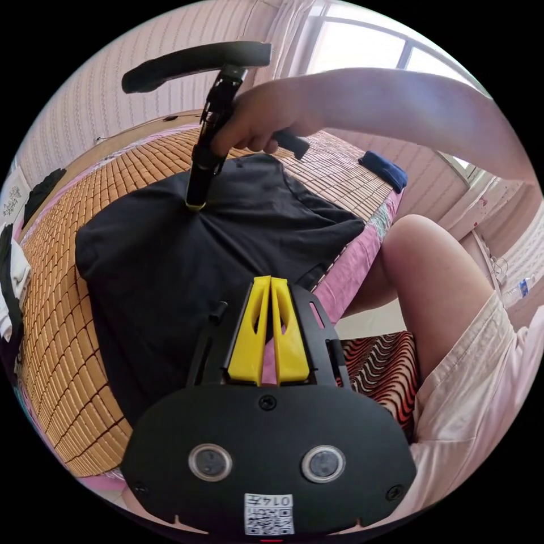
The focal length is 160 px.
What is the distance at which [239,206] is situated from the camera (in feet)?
0.859

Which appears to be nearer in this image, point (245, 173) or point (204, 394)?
point (204, 394)

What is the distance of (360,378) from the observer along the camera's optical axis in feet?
0.833

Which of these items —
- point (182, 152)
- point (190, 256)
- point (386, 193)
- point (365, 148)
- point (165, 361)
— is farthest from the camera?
point (365, 148)

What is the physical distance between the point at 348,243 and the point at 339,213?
0.229 ft

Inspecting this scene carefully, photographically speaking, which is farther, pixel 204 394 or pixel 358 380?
pixel 358 380

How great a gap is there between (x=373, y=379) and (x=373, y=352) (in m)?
0.075

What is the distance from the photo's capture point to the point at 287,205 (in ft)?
0.979

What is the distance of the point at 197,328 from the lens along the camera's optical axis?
17.1cm

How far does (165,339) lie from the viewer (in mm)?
154

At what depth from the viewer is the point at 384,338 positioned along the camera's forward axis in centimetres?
29.6

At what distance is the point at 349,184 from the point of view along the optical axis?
1.504 ft

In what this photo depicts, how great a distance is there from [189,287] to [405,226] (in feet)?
1.563

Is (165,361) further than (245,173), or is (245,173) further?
(245,173)

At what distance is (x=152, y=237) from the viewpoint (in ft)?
0.660

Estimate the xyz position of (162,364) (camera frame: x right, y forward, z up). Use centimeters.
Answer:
(-12.9, 14.0, -10.0)

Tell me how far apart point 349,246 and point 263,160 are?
0.308 m

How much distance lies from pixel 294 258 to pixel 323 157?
0.607 m

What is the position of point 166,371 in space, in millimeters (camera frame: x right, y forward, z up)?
(-124, 137, -108)

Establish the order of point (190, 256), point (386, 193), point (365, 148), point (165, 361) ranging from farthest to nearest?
point (365, 148)
point (386, 193)
point (190, 256)
point (165, 361)

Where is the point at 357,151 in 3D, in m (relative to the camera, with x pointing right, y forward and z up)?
(0.606, 0.851, 0.921)

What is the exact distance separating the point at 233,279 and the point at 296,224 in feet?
0.491

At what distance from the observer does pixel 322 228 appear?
28.3 cm
